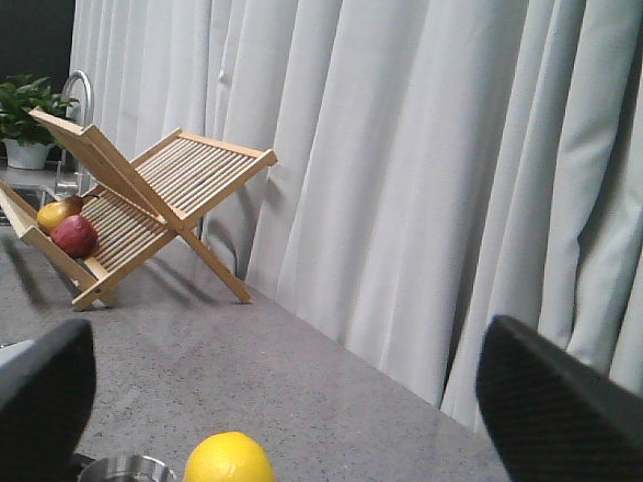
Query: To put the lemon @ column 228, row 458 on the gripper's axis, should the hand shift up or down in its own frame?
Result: down
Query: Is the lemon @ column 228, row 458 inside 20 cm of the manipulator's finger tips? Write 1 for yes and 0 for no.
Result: 0
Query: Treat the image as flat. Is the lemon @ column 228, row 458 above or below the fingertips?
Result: below
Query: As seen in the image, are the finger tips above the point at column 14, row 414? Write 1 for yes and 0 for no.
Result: 1
